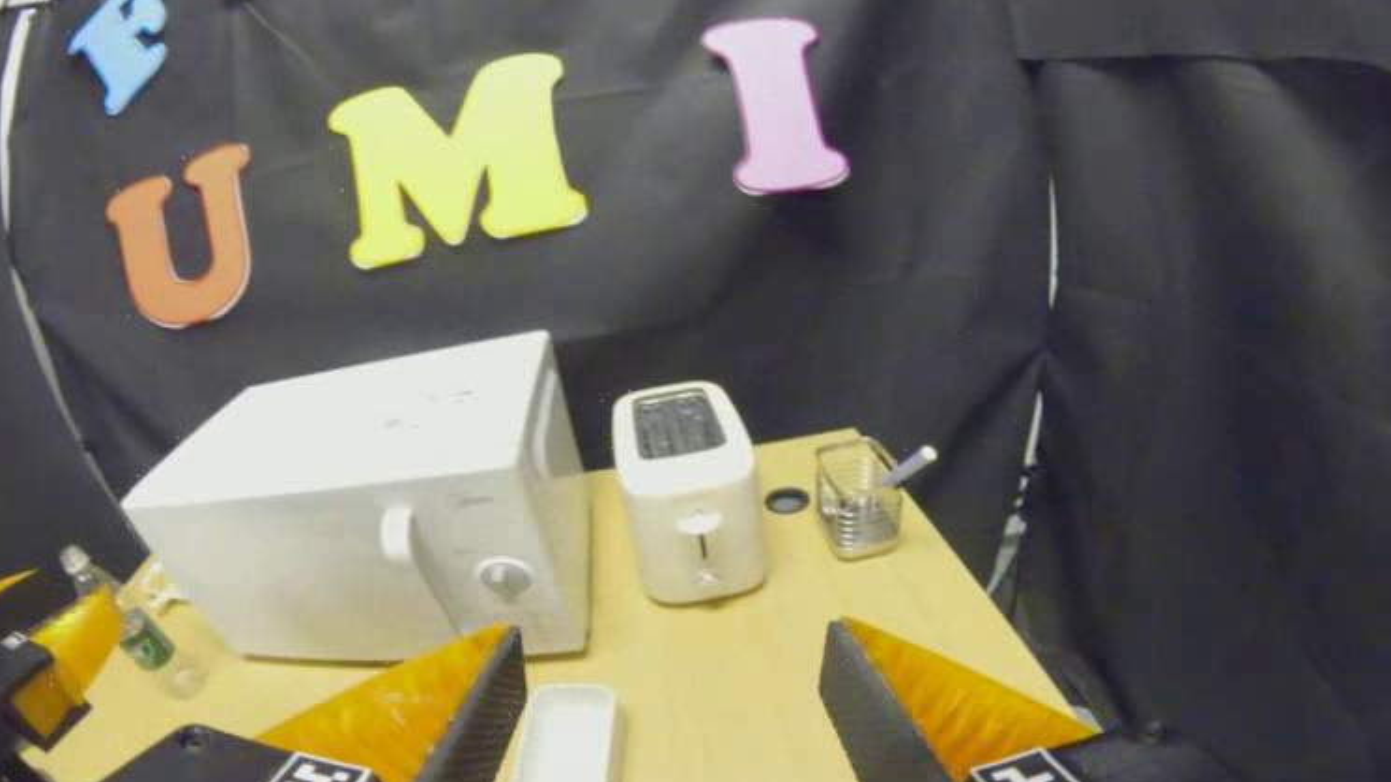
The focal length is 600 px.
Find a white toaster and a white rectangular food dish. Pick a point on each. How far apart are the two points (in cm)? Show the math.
White toaster: at (688, 492), depth ≈ 51.2 cm
White rectangular food dish: at (565, 760), depth ≈ 38.9 cm
Gap across the image ≈ 25.2 cm
Depth gap = 51.2 − 38.9 = 12.3 cm
Straight-line distance = √(gap across the image² + depth gap²) = √(25.2² + 12.3²) = 28.0 cm
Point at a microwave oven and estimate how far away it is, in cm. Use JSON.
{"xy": [382, 502], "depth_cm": 41.8}
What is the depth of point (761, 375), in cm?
91.1
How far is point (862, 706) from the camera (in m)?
0.104
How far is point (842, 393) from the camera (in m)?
0.926
